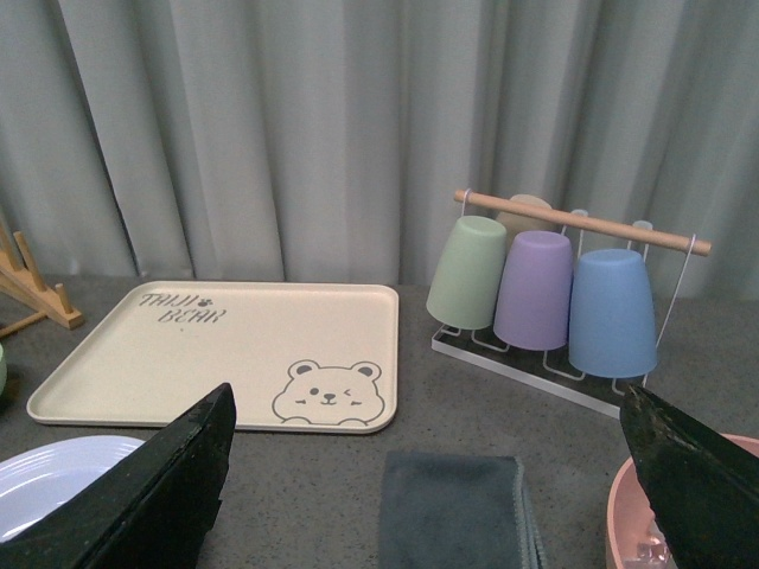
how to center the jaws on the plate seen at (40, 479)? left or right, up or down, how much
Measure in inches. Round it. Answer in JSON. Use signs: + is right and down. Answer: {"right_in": -11, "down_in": 10}
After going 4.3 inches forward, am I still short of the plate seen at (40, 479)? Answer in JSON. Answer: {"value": true}
